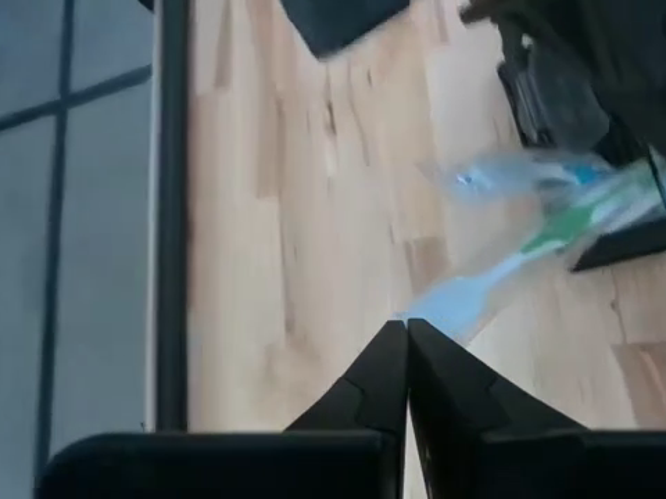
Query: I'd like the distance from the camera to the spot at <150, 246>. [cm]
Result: Around 41.0 cm
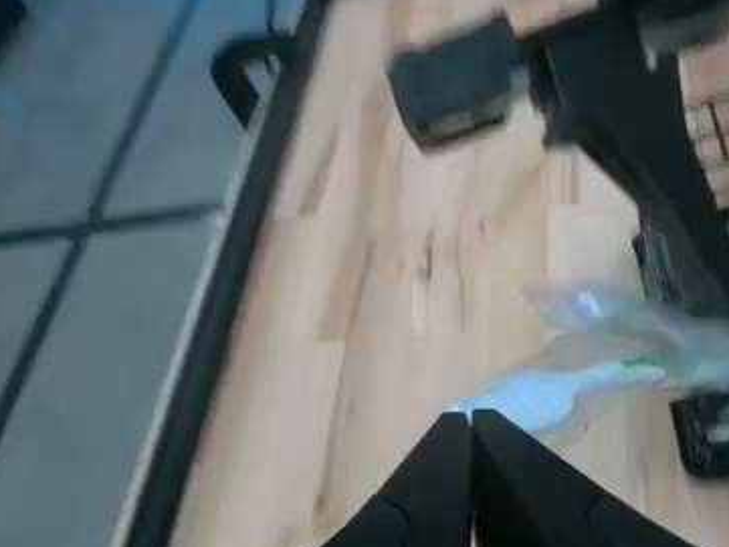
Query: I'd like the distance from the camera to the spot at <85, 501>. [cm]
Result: Around 159.2 cm
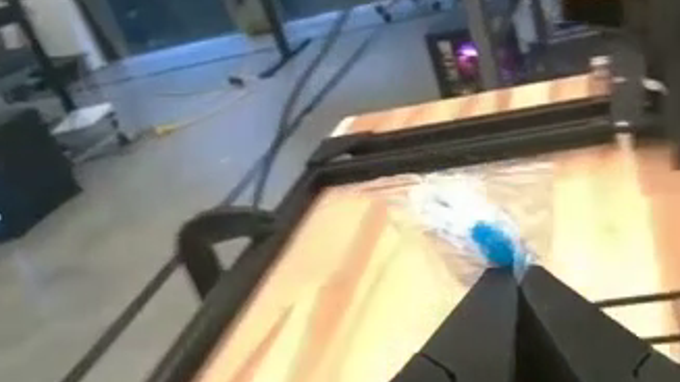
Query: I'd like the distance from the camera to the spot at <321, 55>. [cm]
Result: Around 452.4 cm
